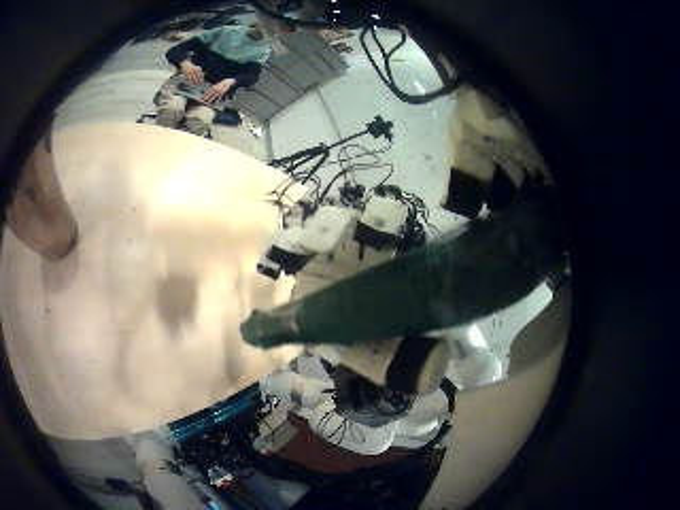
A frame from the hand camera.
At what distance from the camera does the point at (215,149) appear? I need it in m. 0.389
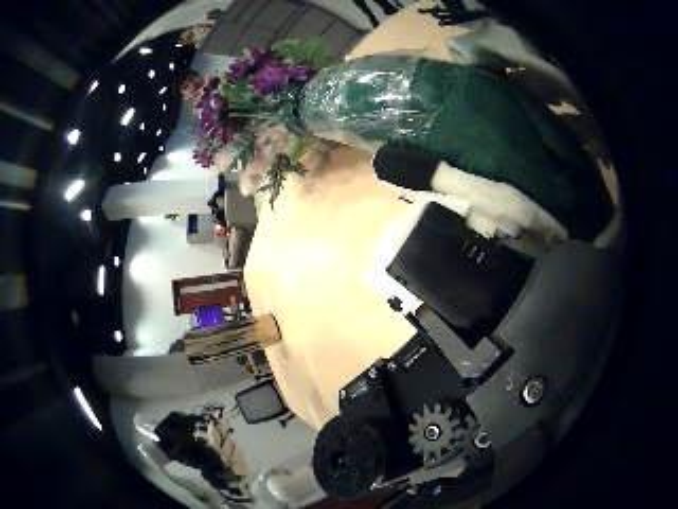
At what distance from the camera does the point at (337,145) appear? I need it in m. 0.225
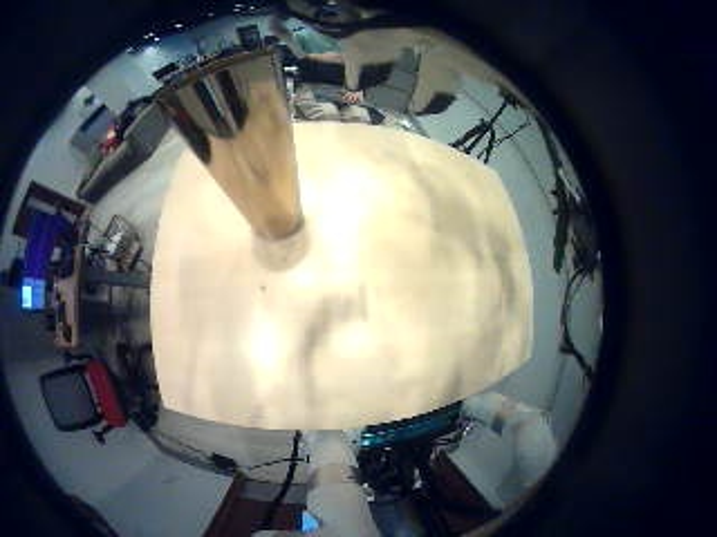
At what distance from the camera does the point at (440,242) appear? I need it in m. 0.287
